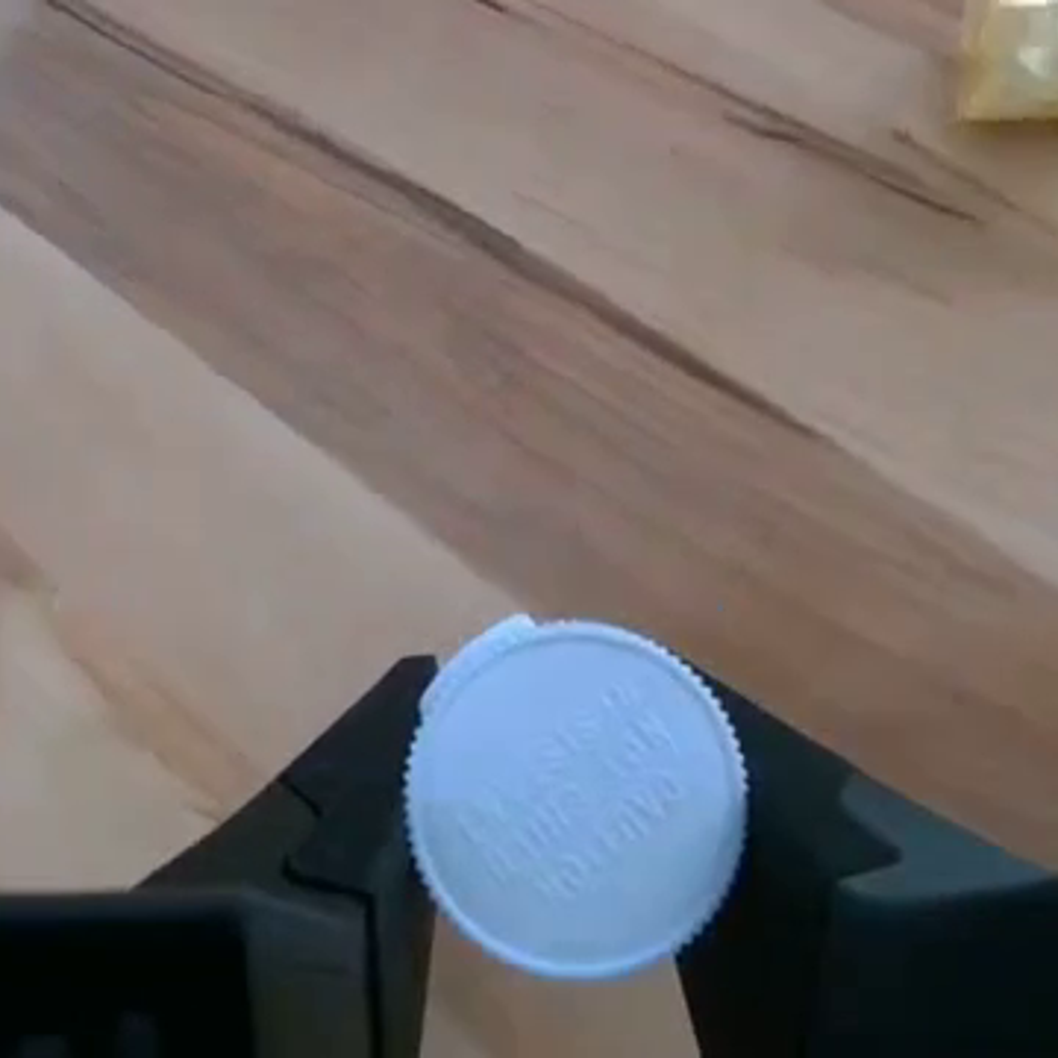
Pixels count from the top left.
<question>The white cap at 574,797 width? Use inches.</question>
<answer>Roughly 1 in.</answer>
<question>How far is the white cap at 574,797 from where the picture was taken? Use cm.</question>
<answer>About 7 cm.</answer>
